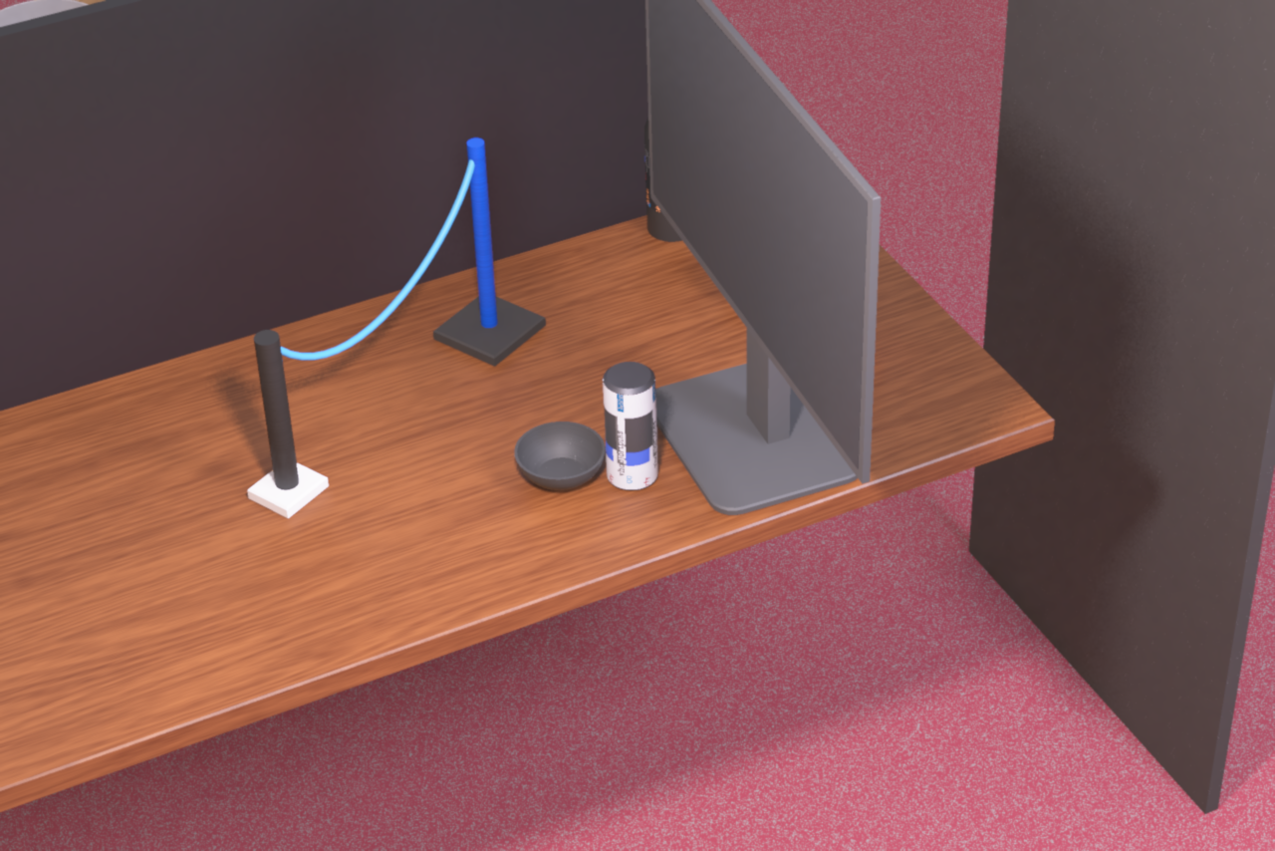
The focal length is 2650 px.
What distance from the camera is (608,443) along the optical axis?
2.711m

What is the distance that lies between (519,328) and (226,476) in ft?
1.236

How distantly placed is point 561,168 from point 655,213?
1.147ft

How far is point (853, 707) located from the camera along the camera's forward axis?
11.600 feet

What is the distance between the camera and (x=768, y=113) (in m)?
2.493

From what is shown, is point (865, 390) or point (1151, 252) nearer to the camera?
point (865, 390)

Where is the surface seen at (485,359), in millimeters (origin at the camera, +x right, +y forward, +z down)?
(-167, 2905, -73)

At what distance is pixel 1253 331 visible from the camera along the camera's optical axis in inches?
115.62

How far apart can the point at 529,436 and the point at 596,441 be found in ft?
0.230

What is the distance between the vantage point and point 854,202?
7.713 feet

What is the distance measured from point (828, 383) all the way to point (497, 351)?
1.650 ft

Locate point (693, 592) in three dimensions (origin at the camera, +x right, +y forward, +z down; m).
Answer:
(0.079, 3.718, 0.234)

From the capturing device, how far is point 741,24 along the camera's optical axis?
4915 millimetres

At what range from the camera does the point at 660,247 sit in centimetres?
307.2

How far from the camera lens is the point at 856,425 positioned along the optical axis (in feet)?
8.169

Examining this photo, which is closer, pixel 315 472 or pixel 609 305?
pixel 315 472

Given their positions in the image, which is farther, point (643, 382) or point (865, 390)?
point (643, 382)
